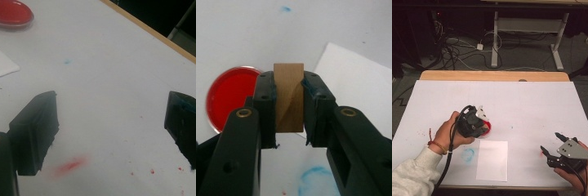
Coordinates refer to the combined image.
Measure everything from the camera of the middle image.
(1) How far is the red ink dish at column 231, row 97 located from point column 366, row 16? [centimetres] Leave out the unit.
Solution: 17.8
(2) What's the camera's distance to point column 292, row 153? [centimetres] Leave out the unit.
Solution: 18.3
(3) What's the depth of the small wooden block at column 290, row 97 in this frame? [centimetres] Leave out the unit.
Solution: 9.2
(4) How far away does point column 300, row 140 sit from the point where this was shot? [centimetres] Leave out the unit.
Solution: 18.6
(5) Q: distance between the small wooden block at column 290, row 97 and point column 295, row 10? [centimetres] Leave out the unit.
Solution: 16.3
